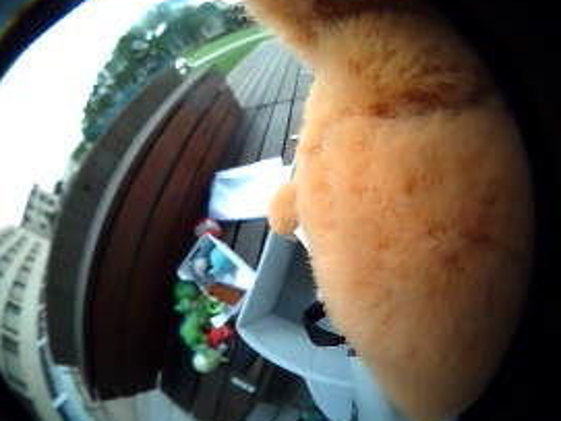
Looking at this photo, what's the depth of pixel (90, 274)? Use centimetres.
Depth: 34 cm.
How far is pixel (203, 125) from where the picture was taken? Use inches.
Estimated at 37 in.
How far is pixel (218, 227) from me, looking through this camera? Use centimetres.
I'd say 78 cm.
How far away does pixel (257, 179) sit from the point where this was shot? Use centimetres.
88 cm from the camera.
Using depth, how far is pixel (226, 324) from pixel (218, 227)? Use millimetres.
They're about 488 mm apart.
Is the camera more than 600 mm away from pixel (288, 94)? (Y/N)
Y
